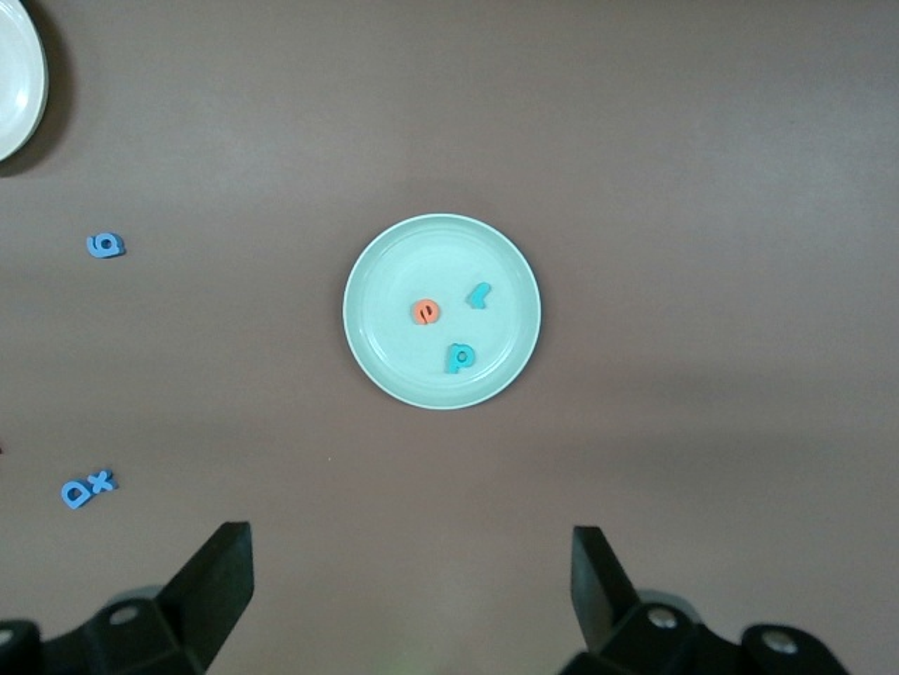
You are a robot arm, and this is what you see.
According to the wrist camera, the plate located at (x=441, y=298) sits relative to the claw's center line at 0.05 metres up.
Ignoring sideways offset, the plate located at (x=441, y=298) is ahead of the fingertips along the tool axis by 0.41 metres.
